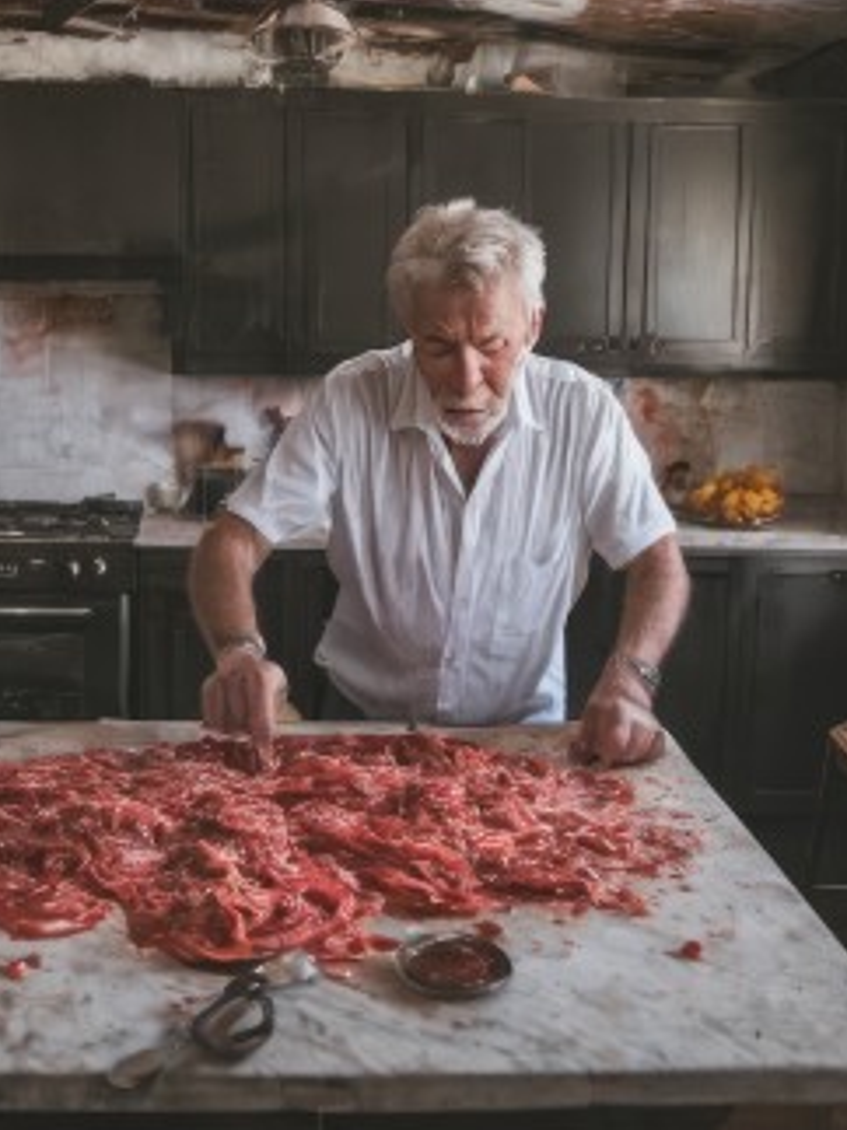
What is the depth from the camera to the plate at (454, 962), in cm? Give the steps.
Edges: (397, 970), (513, 963)
Real size across the view ~ 13.2 cm
Size in pixels = sqrt((513 - 397)**2 + (970 - 963)**2) = 116 px
Focal length ~ 1380 px
Depth = focal length * real size / size in pixels = 1380 * 13.2 / 116 = 157.0 cm
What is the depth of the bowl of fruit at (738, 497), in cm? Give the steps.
Edges: (678, 508), (785, 490)
Real size across the view ~ 37.1 cm
Size in pixels = sqrt((785 - 678)**2 + (508 - 490)**2) = 109 px
Depth = focal length * real size / size in pixels = 1380 * 37.1 / 109 = 469.7 cm
